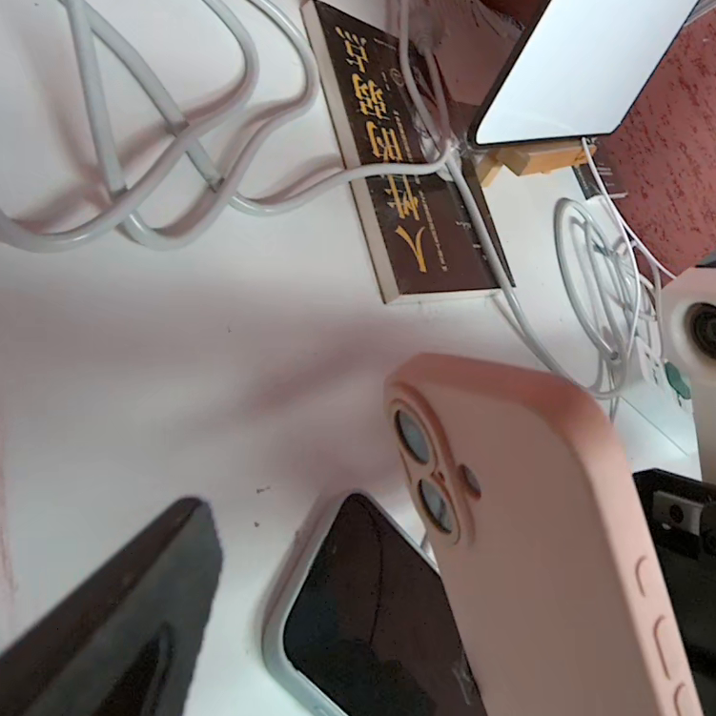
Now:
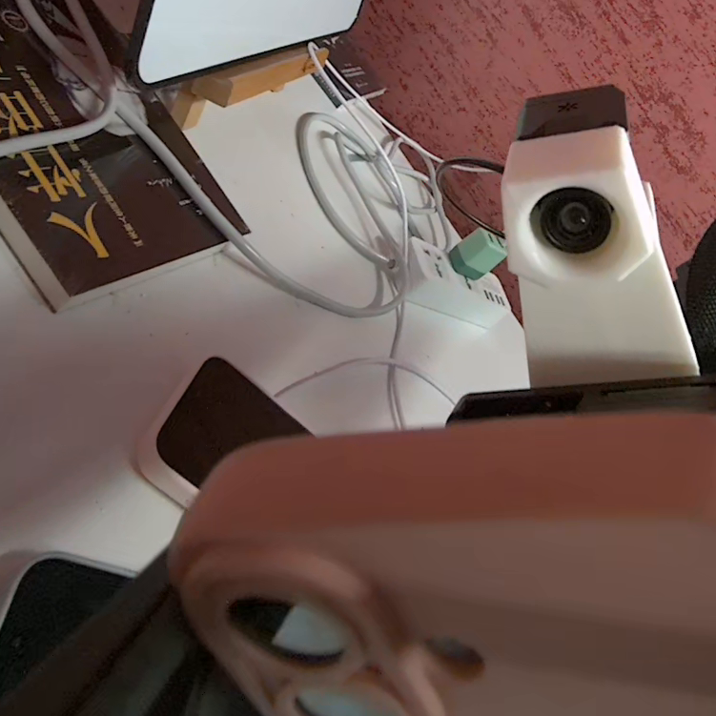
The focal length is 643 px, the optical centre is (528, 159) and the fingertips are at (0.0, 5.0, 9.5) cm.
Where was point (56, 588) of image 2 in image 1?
[364, 522]
